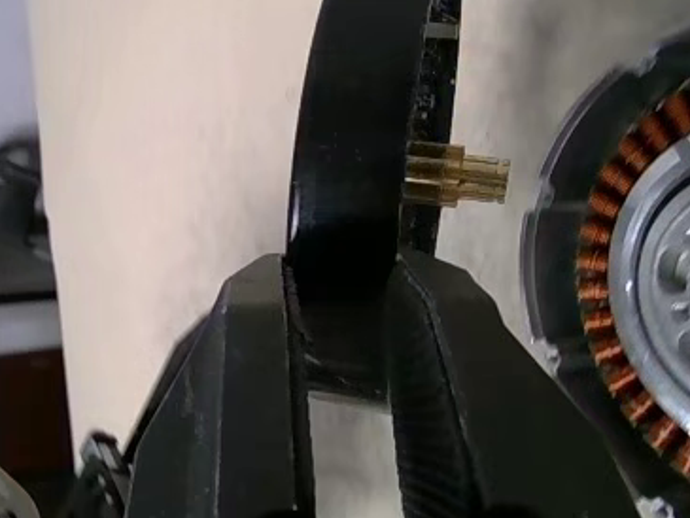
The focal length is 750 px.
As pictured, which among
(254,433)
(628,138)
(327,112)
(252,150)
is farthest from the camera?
(252,150)

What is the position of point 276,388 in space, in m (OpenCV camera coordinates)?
(-0.006, 0.012, 0.068)

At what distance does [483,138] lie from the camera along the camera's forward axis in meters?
0.202

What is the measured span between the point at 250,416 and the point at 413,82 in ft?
0.164

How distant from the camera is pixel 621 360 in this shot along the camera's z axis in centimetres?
15.1

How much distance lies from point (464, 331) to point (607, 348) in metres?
0.084

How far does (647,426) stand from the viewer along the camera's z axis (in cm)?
14.8

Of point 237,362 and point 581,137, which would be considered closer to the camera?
point 237,362

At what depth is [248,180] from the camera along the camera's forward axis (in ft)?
1.075

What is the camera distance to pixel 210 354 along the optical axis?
73mm

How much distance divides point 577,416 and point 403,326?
22mm

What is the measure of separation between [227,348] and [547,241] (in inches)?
4.03

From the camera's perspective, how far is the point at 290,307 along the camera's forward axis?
0.265 ft

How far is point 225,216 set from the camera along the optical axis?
1.146 ft

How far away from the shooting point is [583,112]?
0.152 meters

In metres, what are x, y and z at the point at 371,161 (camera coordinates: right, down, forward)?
(0.003, -0.012, 0.094)

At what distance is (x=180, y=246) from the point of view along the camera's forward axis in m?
0.401

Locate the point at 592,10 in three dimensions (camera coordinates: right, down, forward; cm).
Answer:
(5.5, -5.6, 17.1)

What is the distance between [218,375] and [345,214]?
0.032 meters

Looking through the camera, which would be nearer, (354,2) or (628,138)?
(354,2)

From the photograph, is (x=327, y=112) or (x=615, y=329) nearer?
(x=327, y=112)

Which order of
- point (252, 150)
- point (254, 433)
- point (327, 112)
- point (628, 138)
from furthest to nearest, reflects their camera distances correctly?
point (252, 150) > point (628, 138) > point (327, 112) > point (254, 433)

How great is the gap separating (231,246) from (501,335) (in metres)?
0.280
